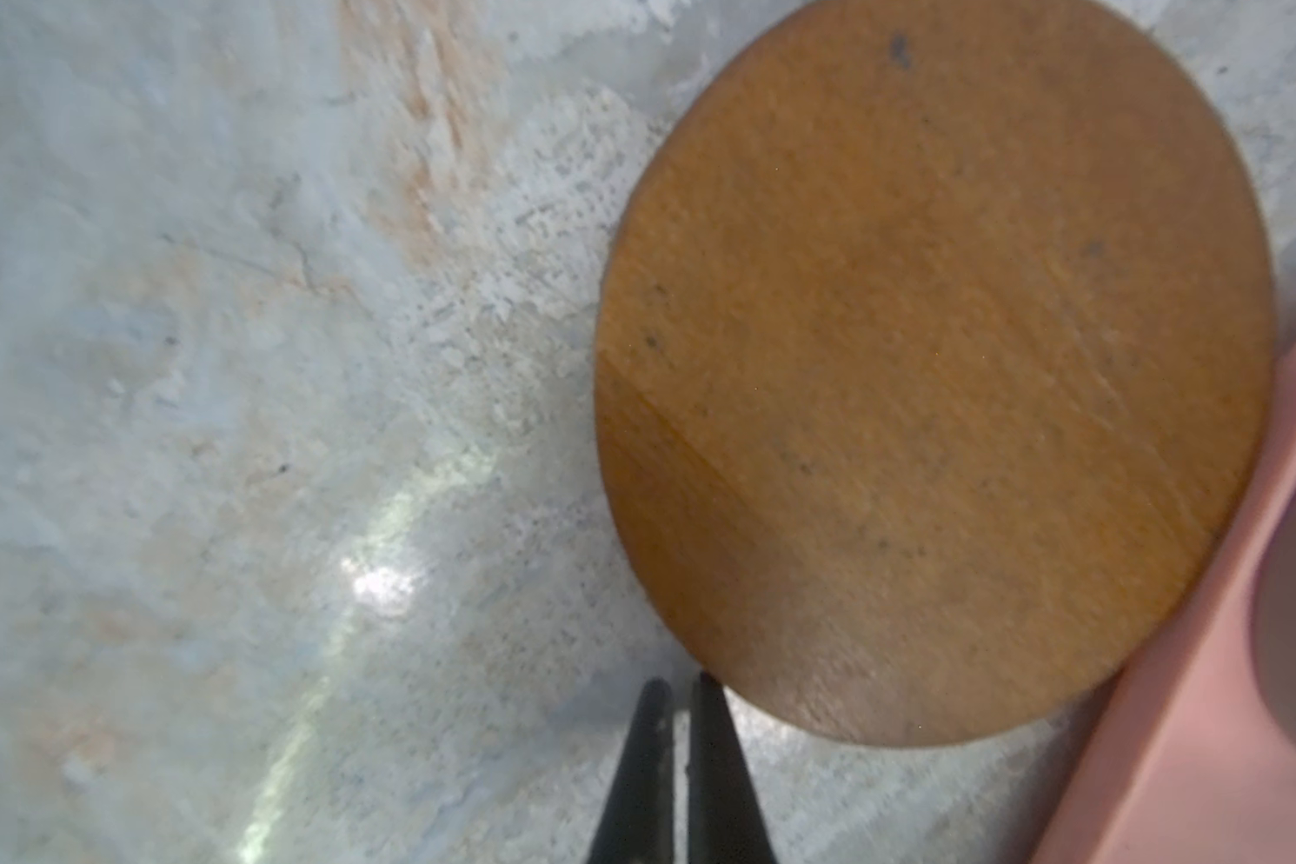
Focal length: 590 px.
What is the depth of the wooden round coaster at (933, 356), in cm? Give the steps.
Actual span ≈ 10.7 cm
Edge pixels: (602, 481), (1273, 332)
Span in pixels = √((1273 − 602)² + (481 − 332)²) = 687 px
Depth = focal length × actual span / span in pixels = 590 × 10.7 / 687 = 9.2 cm
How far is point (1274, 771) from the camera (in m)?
0.116
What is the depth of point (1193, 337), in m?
0.091
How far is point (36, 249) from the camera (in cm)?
7.7
